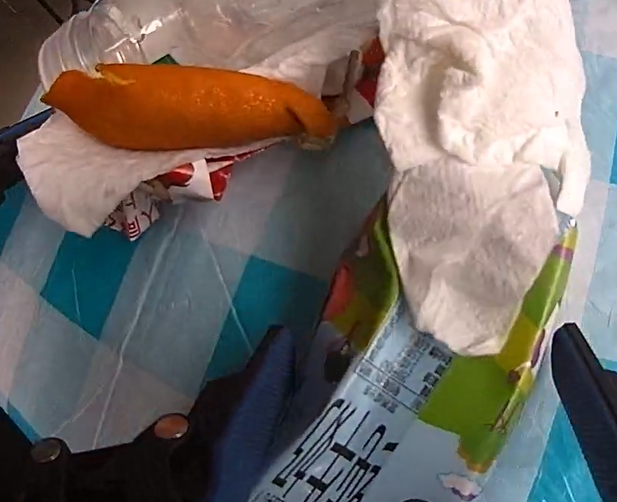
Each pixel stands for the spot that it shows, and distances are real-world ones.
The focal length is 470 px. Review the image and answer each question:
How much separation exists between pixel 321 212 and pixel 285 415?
7.4cm

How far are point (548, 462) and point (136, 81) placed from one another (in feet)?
0.50

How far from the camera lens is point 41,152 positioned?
0.417ft

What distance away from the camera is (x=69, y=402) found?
0.17 meters

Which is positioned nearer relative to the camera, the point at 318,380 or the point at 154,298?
the point at 318,380

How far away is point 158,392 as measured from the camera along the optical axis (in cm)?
15.9

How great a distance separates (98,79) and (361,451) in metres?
0.12

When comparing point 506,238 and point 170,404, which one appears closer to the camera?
point 506,238

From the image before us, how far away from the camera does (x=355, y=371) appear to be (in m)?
0.10

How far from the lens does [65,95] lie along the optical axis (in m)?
0.12

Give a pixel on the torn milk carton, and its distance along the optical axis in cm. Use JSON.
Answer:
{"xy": [394, 468], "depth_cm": 9.2}

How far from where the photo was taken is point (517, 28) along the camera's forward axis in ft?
0.26

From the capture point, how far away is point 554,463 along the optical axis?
0.10 metres

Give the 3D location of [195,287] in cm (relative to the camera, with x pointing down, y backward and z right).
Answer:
(1.4, -16.7, -4.2)

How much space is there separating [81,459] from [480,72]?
11.1cm

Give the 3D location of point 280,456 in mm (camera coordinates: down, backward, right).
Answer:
(48, -102, -9)

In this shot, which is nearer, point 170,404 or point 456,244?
point 456,244

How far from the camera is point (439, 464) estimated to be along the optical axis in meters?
0.09

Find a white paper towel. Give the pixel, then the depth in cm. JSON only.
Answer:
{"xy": [485, 75], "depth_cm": 8.1}
